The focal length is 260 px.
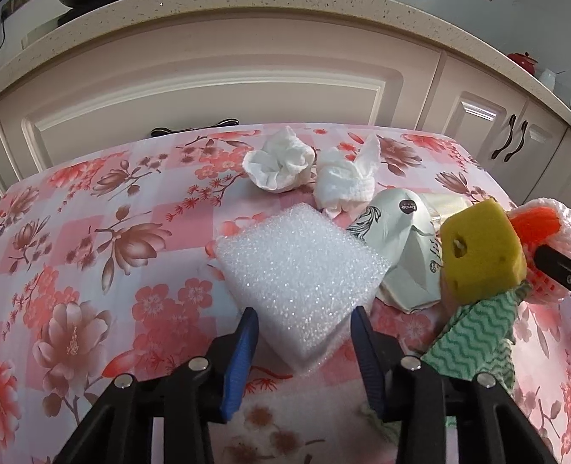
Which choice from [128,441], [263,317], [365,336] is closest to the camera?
[128,441]

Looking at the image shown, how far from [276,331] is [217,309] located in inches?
2.44

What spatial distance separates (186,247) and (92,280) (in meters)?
0.086

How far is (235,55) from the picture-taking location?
278 mm

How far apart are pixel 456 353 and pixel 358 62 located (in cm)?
36.6

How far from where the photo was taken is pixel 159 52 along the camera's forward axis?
0.248 metres

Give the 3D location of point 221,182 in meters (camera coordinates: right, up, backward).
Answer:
(-0.062, 0.048, -0.245)

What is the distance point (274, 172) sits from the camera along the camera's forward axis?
21.0 cm

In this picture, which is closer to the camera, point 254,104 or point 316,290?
point 316,290

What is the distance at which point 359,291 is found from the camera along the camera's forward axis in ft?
0.387

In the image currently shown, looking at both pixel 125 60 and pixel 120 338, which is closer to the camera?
pixel 120 338

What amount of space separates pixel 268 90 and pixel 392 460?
0.406 m

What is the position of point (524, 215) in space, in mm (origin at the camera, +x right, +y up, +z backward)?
(166, 15, -126)

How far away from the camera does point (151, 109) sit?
0.307 m

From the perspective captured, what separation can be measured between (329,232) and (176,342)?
4.49 inches

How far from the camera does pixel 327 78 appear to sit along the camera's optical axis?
323 millimetres

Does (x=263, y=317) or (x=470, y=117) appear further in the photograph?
(x=470, y=117)

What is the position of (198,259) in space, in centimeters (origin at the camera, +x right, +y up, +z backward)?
(-6.4, -1.9, -18.5)

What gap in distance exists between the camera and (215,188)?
9.43 inches

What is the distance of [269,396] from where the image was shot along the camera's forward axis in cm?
12.5

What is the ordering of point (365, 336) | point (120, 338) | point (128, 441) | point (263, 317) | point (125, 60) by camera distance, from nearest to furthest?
1. point (128, 441)
2. point (365, 336)
3. point (263, 317)
4. point (120, 338)
5. point (125, 60)

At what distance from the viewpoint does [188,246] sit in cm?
19.3
